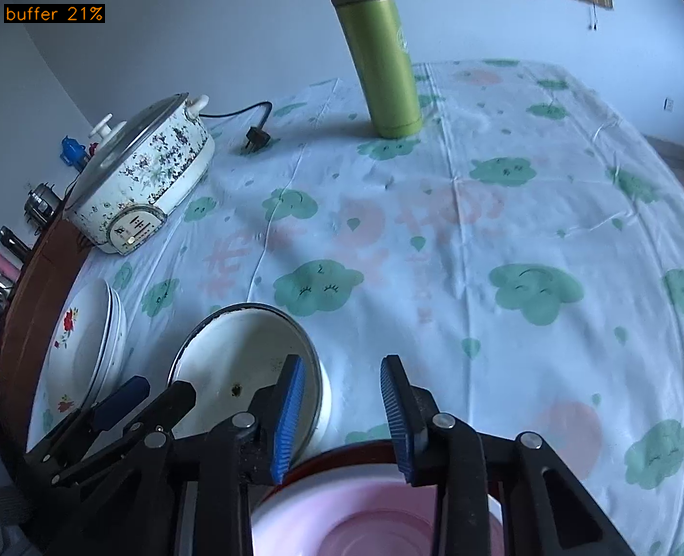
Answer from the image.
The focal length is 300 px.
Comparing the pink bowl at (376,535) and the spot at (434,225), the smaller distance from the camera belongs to the pink bowl at (376,535).
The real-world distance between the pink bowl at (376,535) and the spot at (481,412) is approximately 3.5 inches.
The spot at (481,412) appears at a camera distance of 5.5 inches.
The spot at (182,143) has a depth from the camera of 13.3 inches.
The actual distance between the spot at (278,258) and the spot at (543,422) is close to 9.1 inches.
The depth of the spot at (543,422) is 4.9 inches.
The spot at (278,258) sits 9.8 inches from the camera.
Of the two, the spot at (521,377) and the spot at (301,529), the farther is the spot at (521,377).
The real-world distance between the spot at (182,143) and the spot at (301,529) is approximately 17.1 inches.
